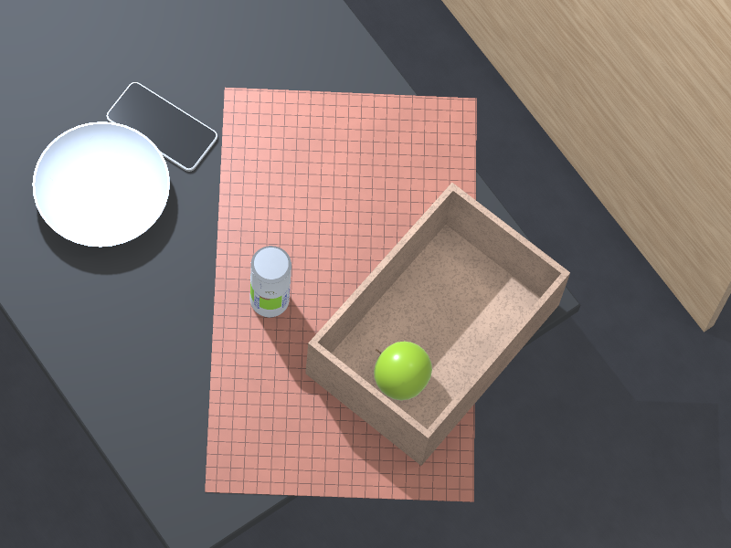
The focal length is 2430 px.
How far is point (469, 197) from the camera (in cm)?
323.7
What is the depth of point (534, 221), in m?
4.041
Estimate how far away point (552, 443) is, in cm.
389.9
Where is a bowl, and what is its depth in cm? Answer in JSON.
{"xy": [100, 184], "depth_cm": 334.4}
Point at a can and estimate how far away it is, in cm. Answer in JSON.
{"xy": [270, 280], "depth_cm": 316.5}
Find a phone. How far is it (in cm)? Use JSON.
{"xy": [164, 125], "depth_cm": 337.7}
